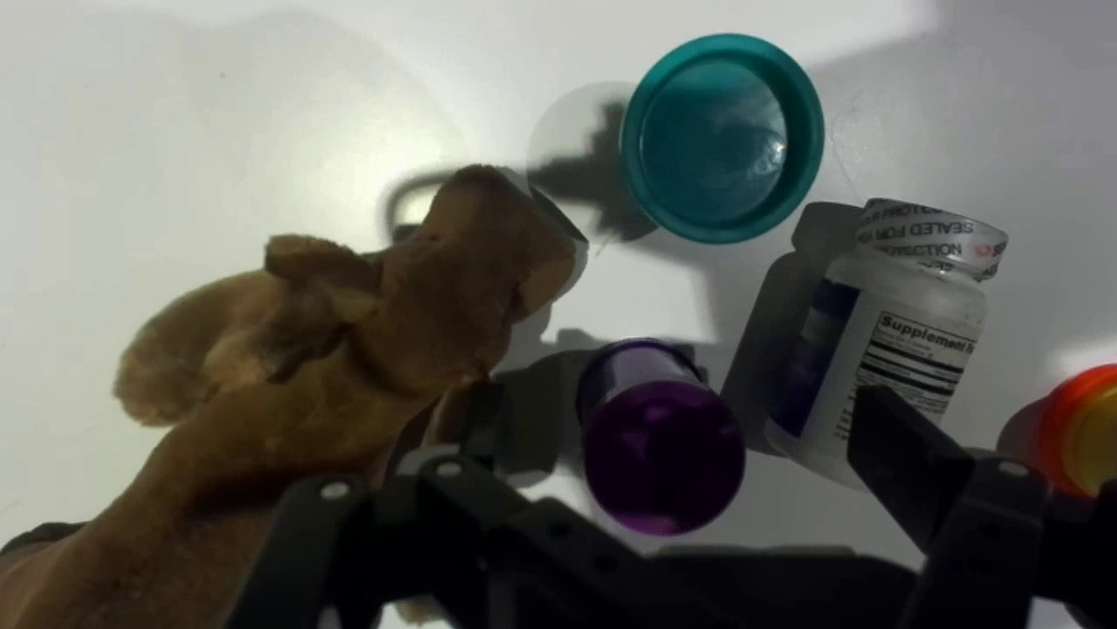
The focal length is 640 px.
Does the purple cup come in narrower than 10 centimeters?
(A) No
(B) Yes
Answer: (B) Yes
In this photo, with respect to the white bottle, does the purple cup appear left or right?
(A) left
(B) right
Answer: (A) left
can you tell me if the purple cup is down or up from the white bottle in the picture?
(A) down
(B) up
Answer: (A) down
